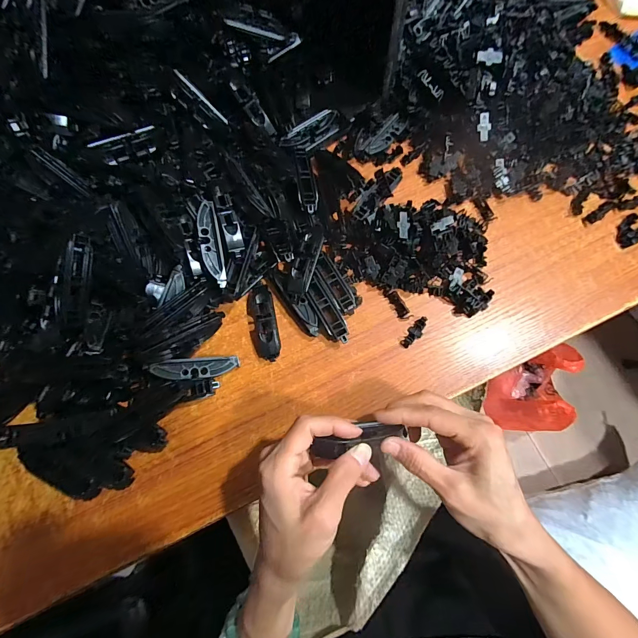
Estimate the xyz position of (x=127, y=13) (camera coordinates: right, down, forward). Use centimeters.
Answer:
(-18.0, -28.7, 32.1)

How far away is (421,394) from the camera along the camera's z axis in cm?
26.5

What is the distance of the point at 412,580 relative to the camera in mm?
350

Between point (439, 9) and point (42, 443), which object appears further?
point (439, 9)

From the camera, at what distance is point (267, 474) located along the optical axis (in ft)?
0.742

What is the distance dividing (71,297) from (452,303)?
1.119ft

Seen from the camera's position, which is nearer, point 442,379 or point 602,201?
point 442,379

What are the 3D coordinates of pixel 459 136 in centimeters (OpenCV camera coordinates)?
(15.2, -19.7, 37.0)

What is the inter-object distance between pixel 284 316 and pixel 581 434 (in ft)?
2.973

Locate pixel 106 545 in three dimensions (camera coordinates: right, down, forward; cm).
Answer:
(-18.1, 19.3, 29.2)

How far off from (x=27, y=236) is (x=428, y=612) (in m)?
0.525

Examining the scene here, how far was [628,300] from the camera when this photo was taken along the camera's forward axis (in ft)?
1.107

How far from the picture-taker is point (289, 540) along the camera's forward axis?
21.9cm

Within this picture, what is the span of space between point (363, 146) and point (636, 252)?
30.4 cm

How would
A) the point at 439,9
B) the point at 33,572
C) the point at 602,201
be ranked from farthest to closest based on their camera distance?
the point at 439,9 > the point at 602,201 > the point at 33,572

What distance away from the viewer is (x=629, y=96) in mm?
397

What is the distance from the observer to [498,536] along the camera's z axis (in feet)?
0.740

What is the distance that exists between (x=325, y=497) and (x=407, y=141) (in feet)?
1.229

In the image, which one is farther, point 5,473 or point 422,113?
point 422,113

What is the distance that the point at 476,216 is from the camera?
365mm

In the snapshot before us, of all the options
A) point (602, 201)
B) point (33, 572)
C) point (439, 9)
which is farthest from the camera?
point (439, 9)

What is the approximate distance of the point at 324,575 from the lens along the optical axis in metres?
0.369

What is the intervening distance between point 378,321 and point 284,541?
0.204 metres
